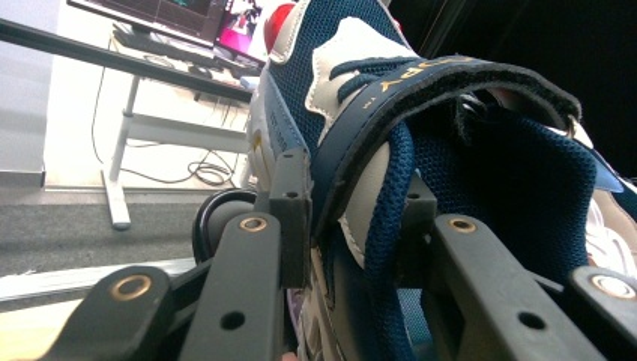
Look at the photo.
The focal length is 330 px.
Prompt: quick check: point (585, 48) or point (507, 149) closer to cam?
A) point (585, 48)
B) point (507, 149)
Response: B

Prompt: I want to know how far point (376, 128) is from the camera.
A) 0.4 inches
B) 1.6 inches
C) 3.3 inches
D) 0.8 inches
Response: C

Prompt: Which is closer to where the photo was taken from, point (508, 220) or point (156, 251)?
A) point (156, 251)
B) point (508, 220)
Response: B

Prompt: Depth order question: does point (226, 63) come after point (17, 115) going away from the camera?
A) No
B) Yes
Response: B

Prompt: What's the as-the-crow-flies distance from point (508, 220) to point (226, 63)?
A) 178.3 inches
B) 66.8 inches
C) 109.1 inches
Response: B

